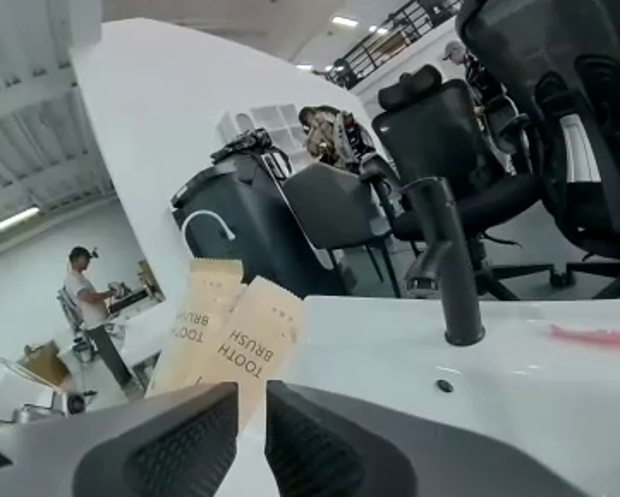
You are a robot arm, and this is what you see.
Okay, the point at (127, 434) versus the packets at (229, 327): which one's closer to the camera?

The closer one is the point at (127, 434).

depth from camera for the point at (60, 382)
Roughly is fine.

2538 millimeters, roughly.

